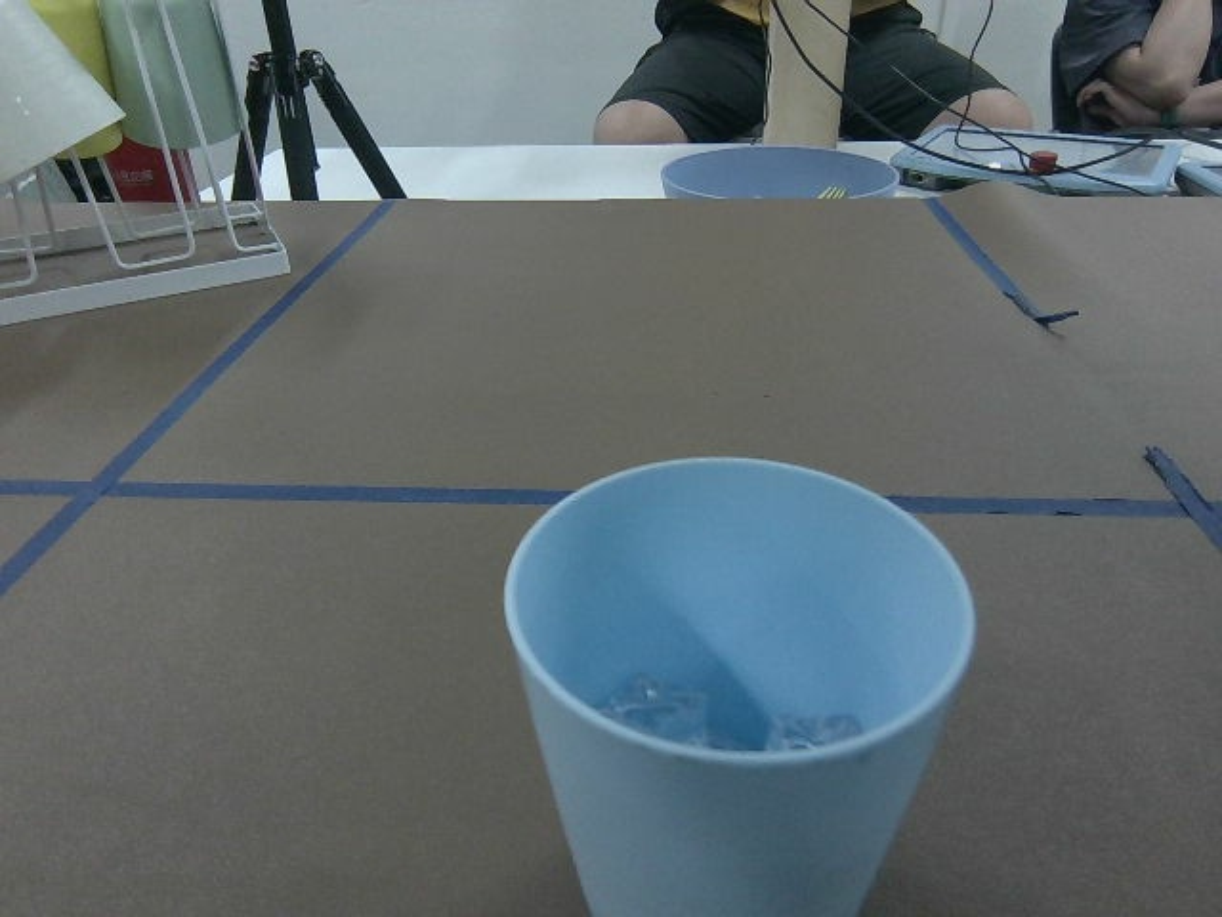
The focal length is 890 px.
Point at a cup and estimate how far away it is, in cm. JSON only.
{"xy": [770, 597], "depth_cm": 19.1}
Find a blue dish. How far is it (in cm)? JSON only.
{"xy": [791, 172], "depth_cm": 82.2}
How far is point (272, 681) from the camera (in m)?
0.25
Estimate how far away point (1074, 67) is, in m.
1.61
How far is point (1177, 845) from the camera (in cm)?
20.1
